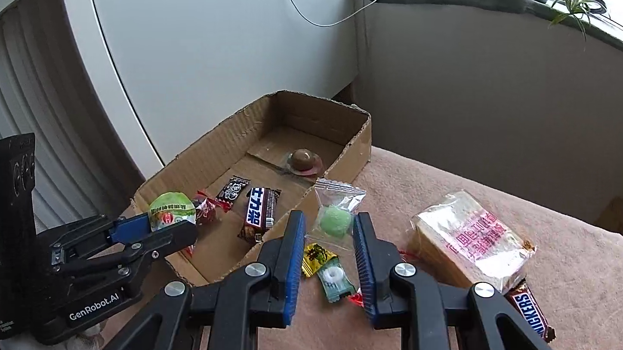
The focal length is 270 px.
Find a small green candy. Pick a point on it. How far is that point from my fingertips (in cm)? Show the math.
Where the fingertips would meet: pixel (328, 225), depth ≈ 12.9 cm
Small green candy: pixel (335, 222), depth ≈ 12.1 cm
Forward = object depth − fingertip depth = 12.1 − 12.9 = -0.8 cm
Right of the fingertips ≈ 0.3 cm
Down from the fingertips ≈ -0.3 cm
Straight-line distance = √(forward² + right² + down²) = √((-0.8)² + 0.3² + (-0.3)²) = 0.9 cm
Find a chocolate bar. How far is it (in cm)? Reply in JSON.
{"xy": [521, 296], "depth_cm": 15.9}
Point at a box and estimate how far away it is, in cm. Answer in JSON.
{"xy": [251, 145], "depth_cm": 37.7}
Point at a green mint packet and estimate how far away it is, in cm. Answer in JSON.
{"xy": [337, 287], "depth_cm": 21.2}
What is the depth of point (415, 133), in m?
0.815
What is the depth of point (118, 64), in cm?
26.0
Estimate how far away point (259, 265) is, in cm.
7.9
